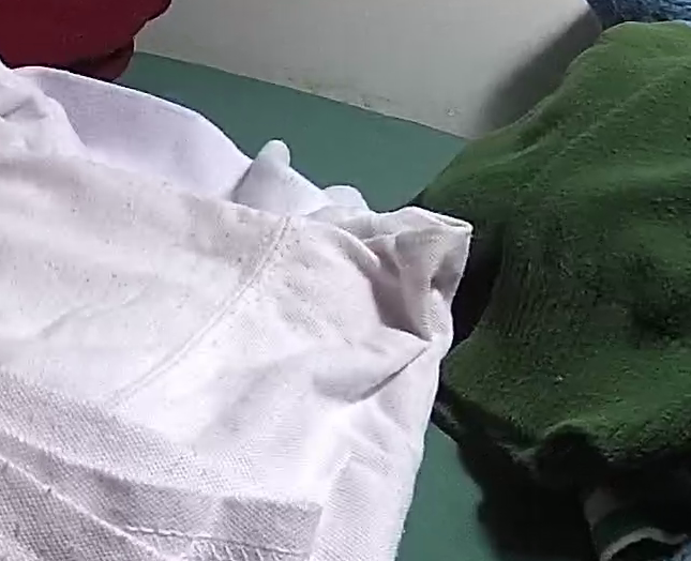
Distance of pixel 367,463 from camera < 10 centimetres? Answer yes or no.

No.

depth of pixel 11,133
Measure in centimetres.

Looks like 28.4 centimetres.

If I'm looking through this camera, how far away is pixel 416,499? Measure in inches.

I'd estimate 9.1 inches.

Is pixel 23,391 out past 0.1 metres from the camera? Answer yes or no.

Yes.

